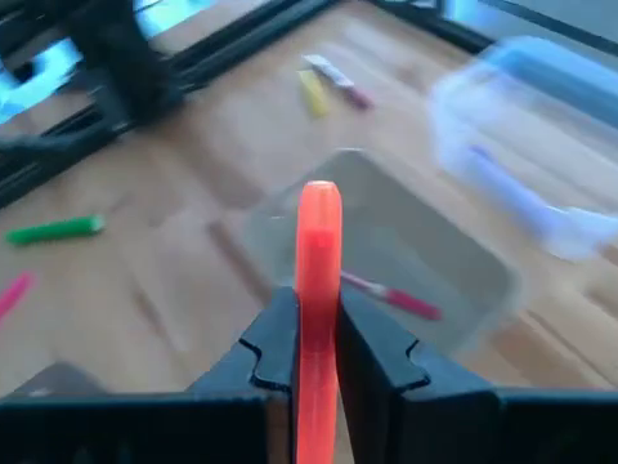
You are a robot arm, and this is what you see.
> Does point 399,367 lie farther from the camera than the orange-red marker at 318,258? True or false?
False.
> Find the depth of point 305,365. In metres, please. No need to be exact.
~0.10 metres.
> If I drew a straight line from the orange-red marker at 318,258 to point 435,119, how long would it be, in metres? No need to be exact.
~0.45 metres.
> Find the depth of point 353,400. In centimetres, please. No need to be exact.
~8 centimetres.
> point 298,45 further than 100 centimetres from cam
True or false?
False.
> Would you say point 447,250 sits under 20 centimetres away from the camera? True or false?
False.
